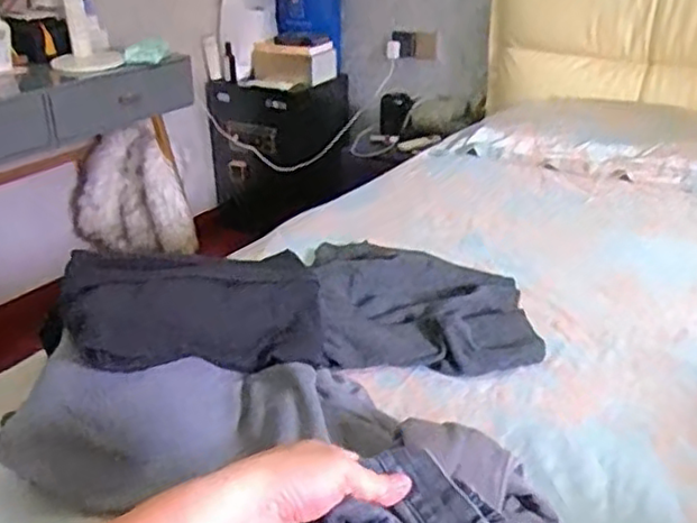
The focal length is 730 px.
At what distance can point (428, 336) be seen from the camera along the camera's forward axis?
1.072 metres

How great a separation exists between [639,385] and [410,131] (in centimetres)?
188.9

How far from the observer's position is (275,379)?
93.3 centimetres

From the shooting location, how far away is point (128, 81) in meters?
2.086

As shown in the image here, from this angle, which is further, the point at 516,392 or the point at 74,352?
the point at 516,392

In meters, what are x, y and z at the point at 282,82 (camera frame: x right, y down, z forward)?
(-0.260, -0.701, 2.851)

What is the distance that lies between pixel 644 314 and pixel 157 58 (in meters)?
1.496

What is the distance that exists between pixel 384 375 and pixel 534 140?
1143 mm

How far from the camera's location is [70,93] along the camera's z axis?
6.514ft

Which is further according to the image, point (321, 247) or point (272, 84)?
point (272, 84)

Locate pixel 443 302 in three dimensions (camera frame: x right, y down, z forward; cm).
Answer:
(15.0, 6.4, 114.7)

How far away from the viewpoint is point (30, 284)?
2.606 m

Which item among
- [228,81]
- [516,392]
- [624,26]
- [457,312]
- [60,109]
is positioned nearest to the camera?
[516,392]

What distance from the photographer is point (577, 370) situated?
3.390 ft

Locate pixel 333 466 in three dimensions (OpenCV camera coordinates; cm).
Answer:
(-0.9, 13.0, 46.2)

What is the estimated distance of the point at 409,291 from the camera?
3.891ft

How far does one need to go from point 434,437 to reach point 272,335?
1.112ft

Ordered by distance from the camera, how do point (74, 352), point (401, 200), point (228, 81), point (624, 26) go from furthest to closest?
point (228, 81) > point (624, 26) > point (401, 200) > point (74, 352)

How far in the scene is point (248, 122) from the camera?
290.8cm

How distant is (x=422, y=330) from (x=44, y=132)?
1373mm

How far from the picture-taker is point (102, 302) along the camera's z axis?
2.960 ft

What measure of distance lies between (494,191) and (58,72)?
4.320ft

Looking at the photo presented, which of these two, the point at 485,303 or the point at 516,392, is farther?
the point at 485,303
